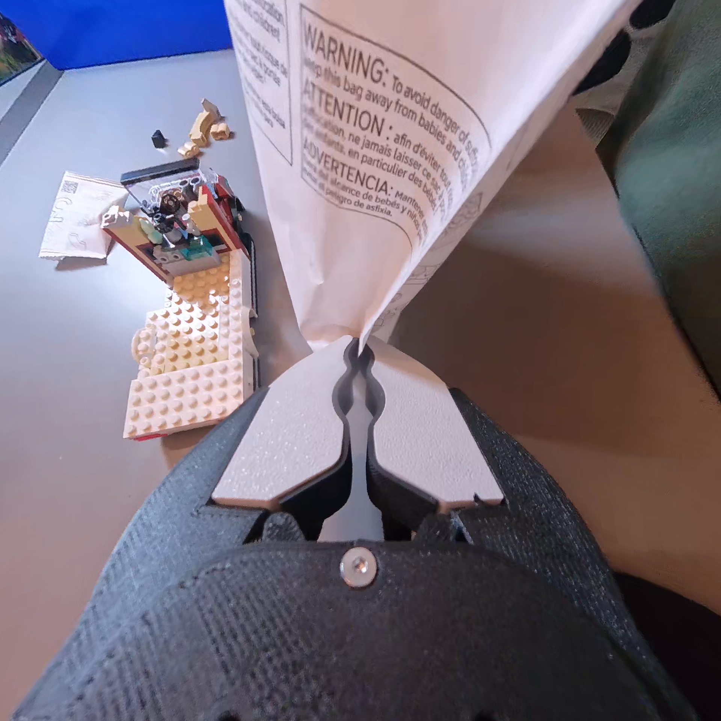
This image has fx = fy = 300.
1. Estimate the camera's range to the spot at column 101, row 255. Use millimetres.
244 mm
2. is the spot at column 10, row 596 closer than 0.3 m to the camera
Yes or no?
yes
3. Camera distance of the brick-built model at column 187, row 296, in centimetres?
19.2 cm
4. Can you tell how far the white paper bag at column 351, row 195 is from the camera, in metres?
0.086 m
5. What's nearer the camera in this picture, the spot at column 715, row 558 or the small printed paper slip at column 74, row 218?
the spot at column 715, row 558
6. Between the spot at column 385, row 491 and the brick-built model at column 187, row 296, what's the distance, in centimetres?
18.2 cm
